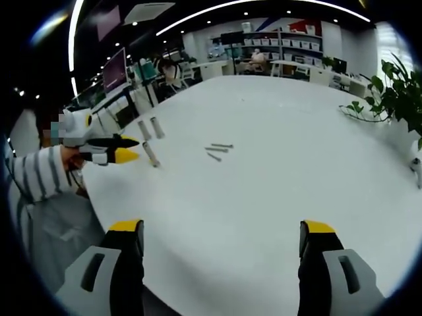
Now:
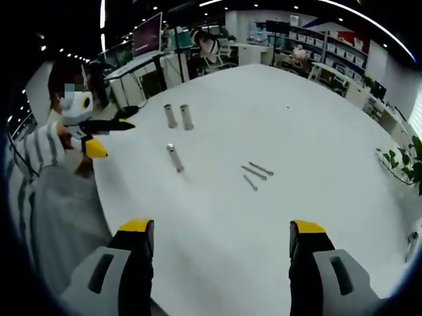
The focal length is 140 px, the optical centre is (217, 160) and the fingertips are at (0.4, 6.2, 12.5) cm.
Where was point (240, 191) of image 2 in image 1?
[207, 166]
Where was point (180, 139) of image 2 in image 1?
[155, 146]
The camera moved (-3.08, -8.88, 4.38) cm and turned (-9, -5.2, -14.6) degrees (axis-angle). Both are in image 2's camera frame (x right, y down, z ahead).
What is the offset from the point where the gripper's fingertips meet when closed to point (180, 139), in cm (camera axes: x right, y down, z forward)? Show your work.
Match in image 1: (155, 146)
Lens distortion: too large to triangulate
Estimated depth ≈ 32.4 cm
Right of the camera ≈ -9.0 cm
Down from the camera ≈ -5.0 cm
Offset = (right, down, depth) − fingertips = (-9.0, -5.0, 32.4) − (0.4, 6.2, 12.5) = (-9.4, -11.2, 19.9) cm
Between the fingers? no
